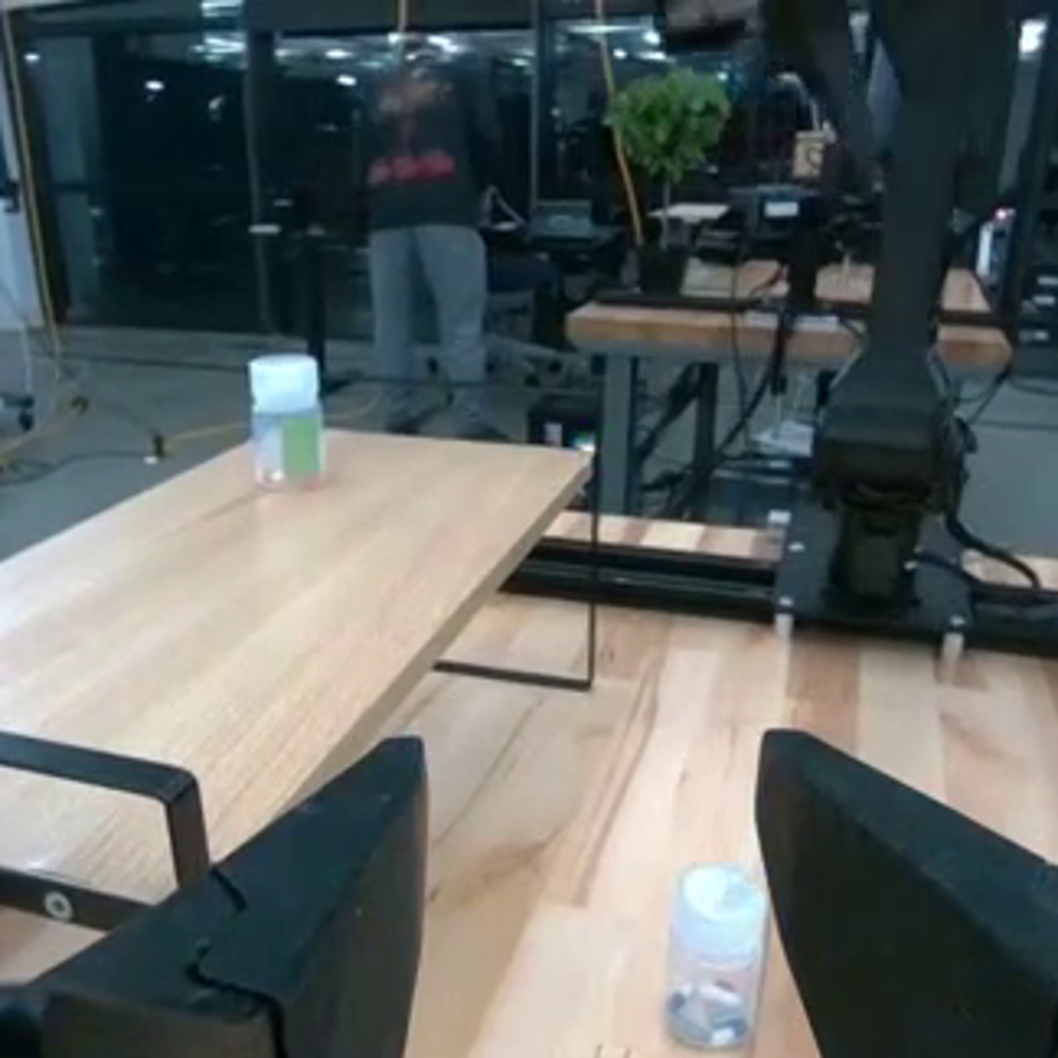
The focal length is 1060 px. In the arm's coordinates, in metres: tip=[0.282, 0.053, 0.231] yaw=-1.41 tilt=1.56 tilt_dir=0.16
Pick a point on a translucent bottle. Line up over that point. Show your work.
Translucent bottle: at (292, 455)
Where the gripper would land: below the image
Offset right in the image ≈ -0.108 m
Offset up in the image ≈ 0.414 m
Image right, in the arm's axes = (cos(yaw), sin(yaw)) = (cos(-1.41), sin(-1.41)) = (0.160, -0.987)
Image up, in the arm's axes = (-sin(yaw), cos(yaw)) = (0.987, 0.160)
Move = offset right × image right + offset up × image up = -0.108 × (0.160, -0.987) + 0.414 × (0.987, 0.160) = (0.391, 0.173) m
Goal = tip + move = (0.282, 0.053) + (0.391, 0.173) = (0.673, 0.226) m
Distance to move = √(0.391² + 0.173²) = 0.428 m
Lined up already (within 0.02 m)? 0.428 ≥ 0.02, so no
